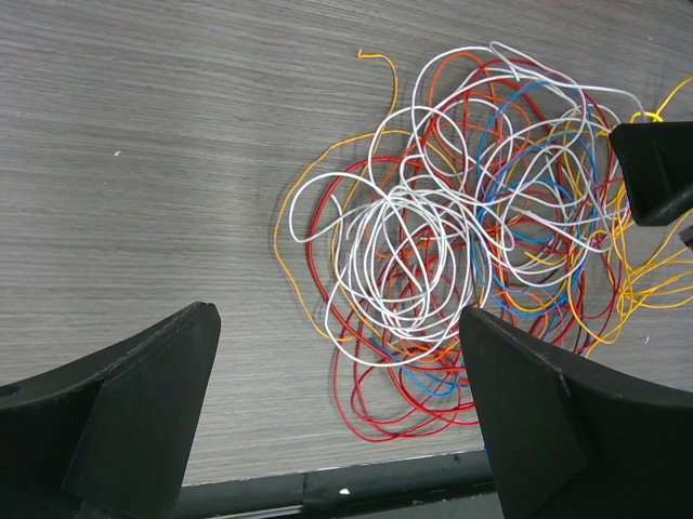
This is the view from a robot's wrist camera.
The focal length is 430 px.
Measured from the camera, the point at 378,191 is 27.5 centimetres away.
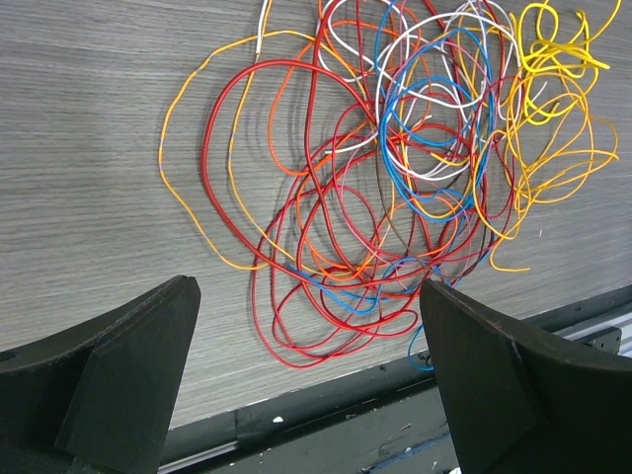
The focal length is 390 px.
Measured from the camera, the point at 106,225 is 21.6 centimetres away.
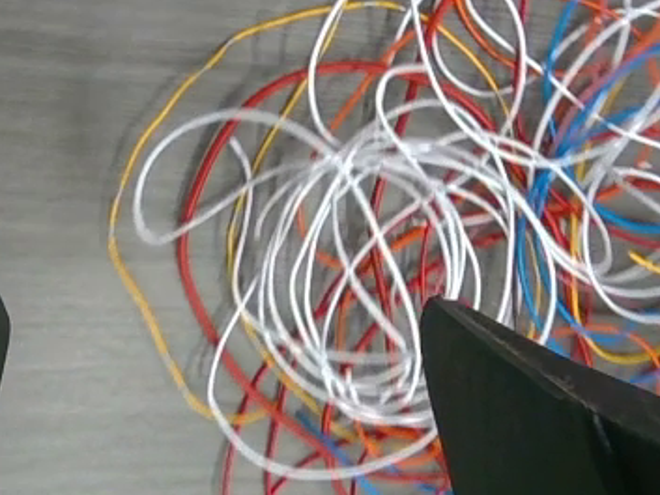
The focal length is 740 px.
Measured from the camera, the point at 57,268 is 23.3 centimetres away.
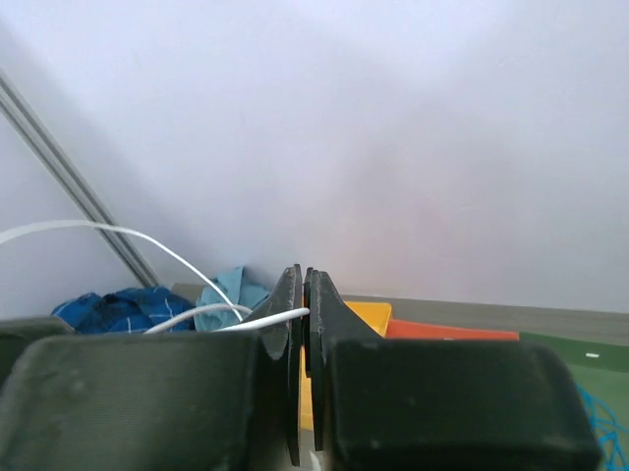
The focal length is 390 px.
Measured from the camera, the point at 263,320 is 9.2 centimetres away.
